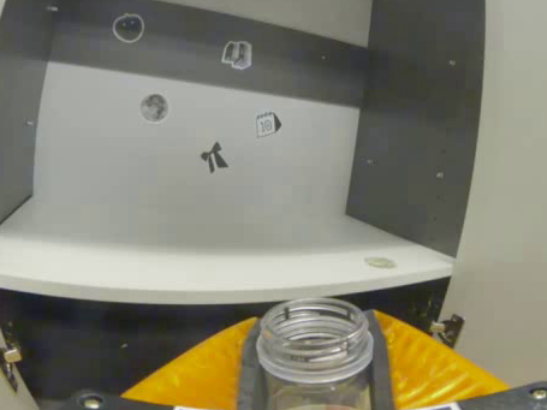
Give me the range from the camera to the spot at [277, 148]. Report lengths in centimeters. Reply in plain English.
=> The camera sees the spot at [277, 148] at a depth of 58.4 cm.
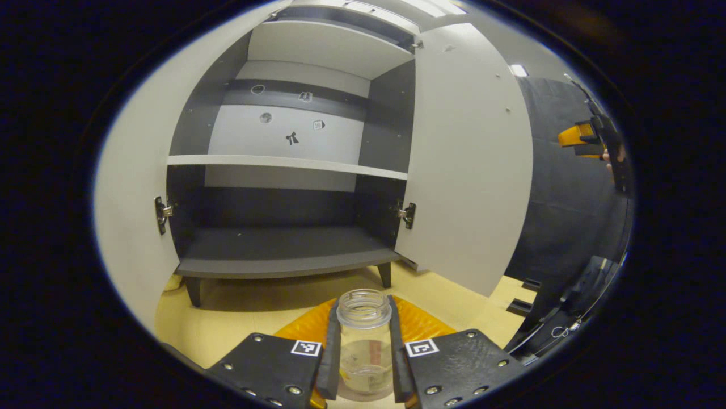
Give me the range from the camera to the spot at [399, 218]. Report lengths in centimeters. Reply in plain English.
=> The camera sees the spot at [399, 218] at a depth of 41.7 cm.
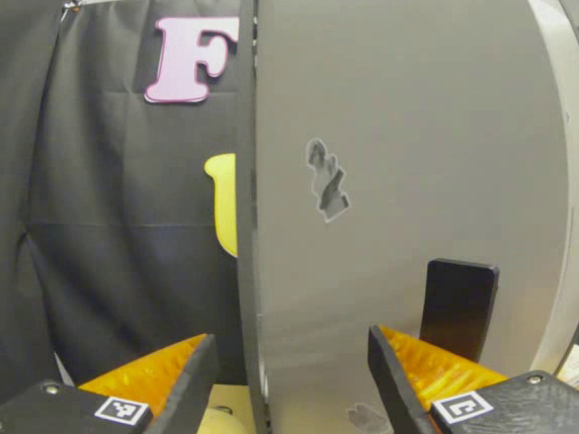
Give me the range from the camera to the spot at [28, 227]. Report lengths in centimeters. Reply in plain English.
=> The camera sees the spot at [28, 227] at a depth of 65.0 cm.
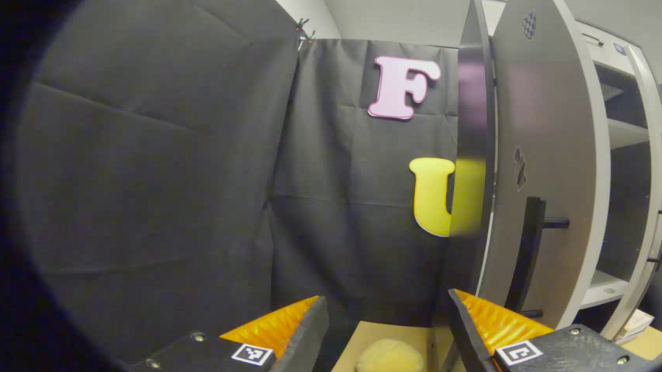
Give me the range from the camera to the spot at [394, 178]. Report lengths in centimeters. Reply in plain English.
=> The camera sees the spot at [394, 178] at a depth of 85.7 cm.
